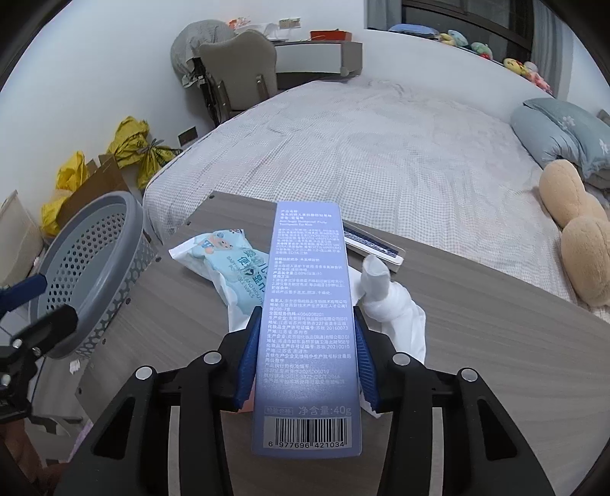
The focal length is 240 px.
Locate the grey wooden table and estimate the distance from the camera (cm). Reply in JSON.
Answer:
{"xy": [496, 343], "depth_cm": 14.3}

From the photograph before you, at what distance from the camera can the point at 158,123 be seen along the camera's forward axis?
1061mm

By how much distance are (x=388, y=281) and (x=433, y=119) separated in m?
0.916

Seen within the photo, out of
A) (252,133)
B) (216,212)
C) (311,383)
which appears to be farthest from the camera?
(252,133)

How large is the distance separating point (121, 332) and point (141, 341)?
0.032 metres

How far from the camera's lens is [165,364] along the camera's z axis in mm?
152

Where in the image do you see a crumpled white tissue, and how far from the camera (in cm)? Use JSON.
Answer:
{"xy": [384, 297], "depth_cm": 14.2}

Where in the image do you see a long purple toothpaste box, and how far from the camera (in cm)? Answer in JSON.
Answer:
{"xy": [308, 313], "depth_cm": 10.5}

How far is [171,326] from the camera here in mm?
173

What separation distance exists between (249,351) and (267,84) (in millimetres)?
1237

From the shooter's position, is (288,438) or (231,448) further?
(231,448)

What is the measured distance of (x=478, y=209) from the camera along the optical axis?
0.379 m

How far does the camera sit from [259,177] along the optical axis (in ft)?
1.475

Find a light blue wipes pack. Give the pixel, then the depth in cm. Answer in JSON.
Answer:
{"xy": [225, 267], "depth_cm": 16.0}

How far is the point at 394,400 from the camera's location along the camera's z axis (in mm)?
61

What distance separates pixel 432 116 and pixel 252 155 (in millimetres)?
747

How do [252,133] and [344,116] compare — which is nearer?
[252,133]

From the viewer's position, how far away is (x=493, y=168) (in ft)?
1.618

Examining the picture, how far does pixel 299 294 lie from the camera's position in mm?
111

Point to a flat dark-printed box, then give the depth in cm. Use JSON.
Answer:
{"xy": [373, 248], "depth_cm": 19.3}

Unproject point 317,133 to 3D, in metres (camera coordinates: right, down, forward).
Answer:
(0.032, -0.342, 0.568)

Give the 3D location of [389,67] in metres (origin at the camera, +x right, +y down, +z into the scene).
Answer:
(0.535, -1.240, 1.053)
